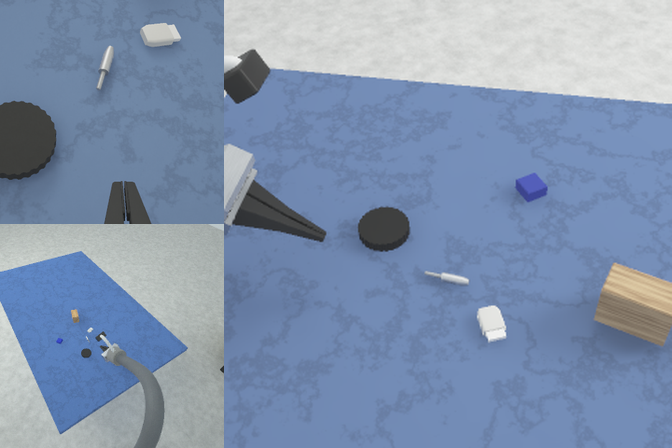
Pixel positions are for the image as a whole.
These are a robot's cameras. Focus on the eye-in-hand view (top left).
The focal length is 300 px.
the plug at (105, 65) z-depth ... 24.6cm.
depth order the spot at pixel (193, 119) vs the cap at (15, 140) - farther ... The spot at pixel (193, 119).
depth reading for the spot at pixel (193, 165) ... 22.9cm.
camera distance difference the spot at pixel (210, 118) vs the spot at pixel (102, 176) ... 4.2cm.
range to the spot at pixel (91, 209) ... 19.8cm.
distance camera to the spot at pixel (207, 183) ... 22.4cm.
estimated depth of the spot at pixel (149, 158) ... 22.4cm.
